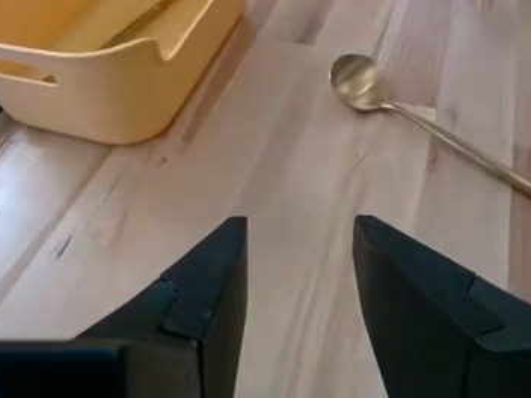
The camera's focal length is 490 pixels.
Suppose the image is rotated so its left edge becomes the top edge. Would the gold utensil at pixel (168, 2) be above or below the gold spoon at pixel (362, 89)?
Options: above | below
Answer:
above
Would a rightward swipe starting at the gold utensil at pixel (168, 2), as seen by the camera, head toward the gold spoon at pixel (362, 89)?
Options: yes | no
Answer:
yes
